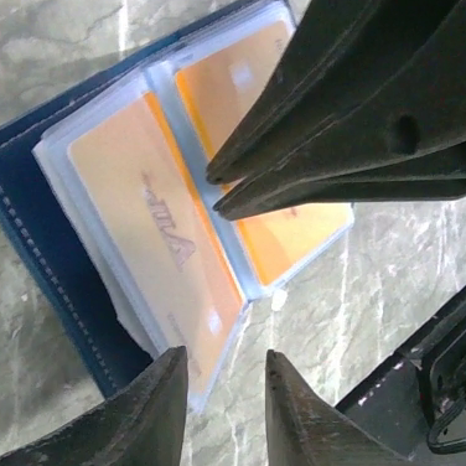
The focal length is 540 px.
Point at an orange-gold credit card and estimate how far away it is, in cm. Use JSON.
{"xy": [127, 158], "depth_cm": 15.7}
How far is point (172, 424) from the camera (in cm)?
12.6
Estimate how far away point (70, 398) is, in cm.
17.8
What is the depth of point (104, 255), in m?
0.150
